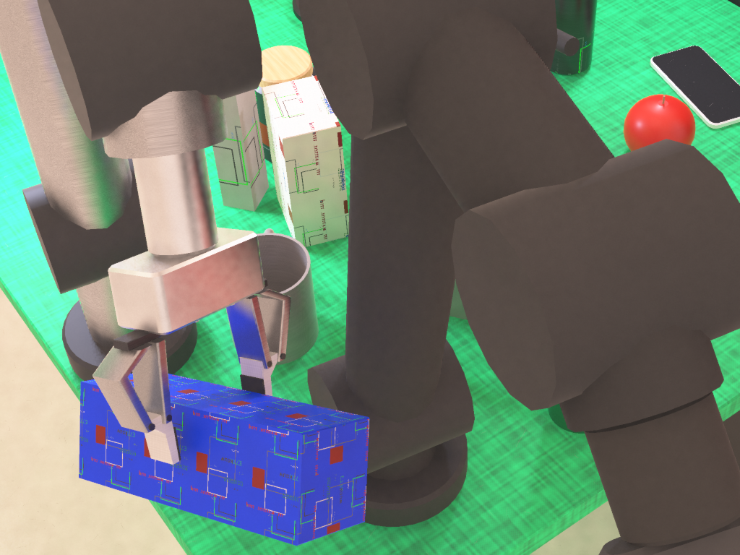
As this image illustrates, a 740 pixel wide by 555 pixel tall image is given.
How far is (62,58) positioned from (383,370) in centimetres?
35.6

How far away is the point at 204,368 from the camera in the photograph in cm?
124.8

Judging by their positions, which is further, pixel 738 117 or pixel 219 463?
pixel 738 117

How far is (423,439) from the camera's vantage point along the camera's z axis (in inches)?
41.20

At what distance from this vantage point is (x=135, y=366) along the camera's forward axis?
30.30 inches

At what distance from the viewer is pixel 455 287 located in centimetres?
124.8

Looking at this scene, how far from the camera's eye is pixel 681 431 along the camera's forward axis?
1.910 feet

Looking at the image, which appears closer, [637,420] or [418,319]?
[637,420]

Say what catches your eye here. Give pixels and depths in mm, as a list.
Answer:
- box [241,155]: 1352 mm

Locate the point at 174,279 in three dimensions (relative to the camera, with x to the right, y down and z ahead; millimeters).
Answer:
(-124, 1, 772)

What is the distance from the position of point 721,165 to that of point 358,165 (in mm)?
769

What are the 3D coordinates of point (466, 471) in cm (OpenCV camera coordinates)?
(9.0, 18.0, 113.3)

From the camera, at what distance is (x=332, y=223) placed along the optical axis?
1.352m

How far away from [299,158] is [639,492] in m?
0.751

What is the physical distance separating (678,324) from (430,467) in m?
0.553

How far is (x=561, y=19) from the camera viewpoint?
4.918ft

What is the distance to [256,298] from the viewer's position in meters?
0.850

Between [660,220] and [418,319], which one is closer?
[660,220]
